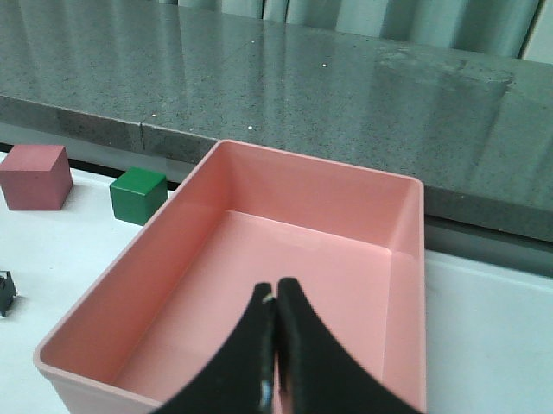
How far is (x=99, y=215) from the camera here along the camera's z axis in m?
0.525

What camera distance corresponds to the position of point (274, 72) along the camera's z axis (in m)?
0.734

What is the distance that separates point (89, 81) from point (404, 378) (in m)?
0.571

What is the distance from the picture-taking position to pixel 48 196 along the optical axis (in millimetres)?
515

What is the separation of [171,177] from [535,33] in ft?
2.727

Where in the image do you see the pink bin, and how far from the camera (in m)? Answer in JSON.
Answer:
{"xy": [260, 260], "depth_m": 0.472}

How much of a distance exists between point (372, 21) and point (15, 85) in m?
0.743

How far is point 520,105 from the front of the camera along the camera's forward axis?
69.9 cm

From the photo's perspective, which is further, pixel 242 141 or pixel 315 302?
pixel 242 141

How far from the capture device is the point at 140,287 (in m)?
0.362

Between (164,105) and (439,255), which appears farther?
(164,105)

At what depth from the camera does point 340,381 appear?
0.069 metres

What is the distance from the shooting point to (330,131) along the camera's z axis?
561 mm

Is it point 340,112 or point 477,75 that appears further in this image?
point 477,75

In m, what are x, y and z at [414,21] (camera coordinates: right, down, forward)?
(0.312, -0.410, 0.991)

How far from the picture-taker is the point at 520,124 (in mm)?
633

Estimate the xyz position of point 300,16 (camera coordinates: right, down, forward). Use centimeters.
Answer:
(4.8, -43.0, 100.8)

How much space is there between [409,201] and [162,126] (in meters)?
0.309
